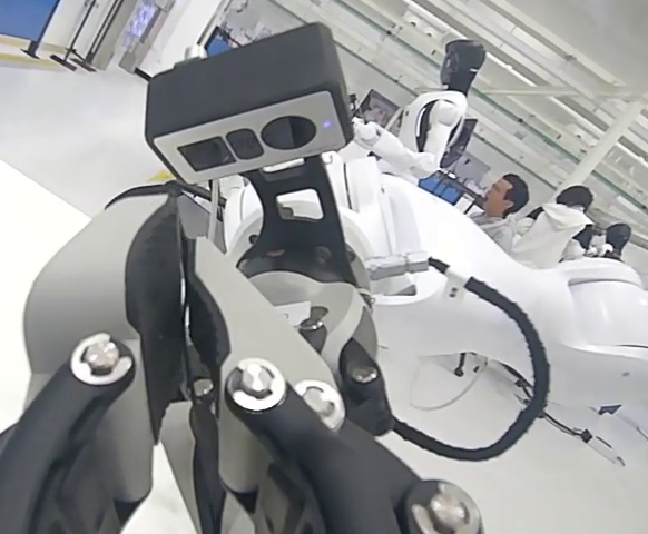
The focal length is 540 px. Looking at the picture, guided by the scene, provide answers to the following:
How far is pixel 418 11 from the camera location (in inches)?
213.65

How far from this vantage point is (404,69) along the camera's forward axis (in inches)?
219.61

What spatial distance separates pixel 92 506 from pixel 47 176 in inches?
101.53

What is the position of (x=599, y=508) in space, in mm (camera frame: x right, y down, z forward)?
(1383, 1240, 3136)

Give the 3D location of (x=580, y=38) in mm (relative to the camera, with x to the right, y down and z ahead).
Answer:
(2273, -2064, 5320)

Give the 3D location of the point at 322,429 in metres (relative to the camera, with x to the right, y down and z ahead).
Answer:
(0.000, 0.024, 0.082)

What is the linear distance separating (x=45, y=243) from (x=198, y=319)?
55.0 cm

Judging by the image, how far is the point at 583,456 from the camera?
370.8 centimetres

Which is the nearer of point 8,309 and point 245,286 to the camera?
point 245,286

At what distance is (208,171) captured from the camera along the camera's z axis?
19.5cm

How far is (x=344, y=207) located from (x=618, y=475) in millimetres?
4096

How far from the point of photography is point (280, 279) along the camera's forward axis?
0.767 feet

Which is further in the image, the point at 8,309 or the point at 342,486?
the point at 8,309

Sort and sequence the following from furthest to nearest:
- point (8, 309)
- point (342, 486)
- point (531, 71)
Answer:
point (531, 71), point (8, 309), point (342, 486)

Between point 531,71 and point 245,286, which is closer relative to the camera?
point 245,286

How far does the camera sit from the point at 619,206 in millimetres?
5951

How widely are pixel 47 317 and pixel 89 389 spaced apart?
0.064ft

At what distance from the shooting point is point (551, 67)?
5565 millimetres

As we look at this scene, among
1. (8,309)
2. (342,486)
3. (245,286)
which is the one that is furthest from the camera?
(8,309)

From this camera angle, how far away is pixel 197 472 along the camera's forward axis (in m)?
0.145

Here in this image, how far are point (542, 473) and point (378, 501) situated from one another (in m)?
3.384

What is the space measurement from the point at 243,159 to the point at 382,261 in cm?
12.0

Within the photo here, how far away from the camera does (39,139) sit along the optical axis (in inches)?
103.31
